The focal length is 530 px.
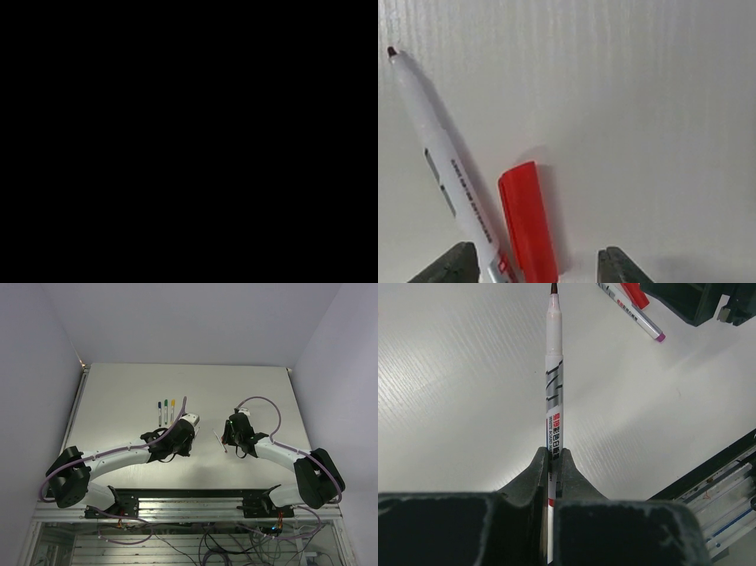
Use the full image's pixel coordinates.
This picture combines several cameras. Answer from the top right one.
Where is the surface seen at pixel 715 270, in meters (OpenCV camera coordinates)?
(0.048, 0.042, 0.167)

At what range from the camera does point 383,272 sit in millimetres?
188

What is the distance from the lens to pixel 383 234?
18.7 cm

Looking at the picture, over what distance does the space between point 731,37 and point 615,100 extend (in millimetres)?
40

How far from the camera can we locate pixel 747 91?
164 millimetres

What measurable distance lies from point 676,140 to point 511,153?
0.179 ft

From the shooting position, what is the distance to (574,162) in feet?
0.570

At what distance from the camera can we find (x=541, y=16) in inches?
6.83

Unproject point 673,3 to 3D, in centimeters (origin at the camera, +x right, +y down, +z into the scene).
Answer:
(3.3, -4.2, 16.6)

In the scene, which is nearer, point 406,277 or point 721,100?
point 721,100

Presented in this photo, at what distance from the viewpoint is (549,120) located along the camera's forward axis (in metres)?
0.175

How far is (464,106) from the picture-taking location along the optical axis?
179mm

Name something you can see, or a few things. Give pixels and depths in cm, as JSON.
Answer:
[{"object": "red cap", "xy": [528, 225], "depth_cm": 16.9}]

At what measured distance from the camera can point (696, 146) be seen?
0.167 metres

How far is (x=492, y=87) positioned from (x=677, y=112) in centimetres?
6.1

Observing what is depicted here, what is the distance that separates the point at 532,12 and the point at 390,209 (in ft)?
0.277

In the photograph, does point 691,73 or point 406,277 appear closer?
point 691,73
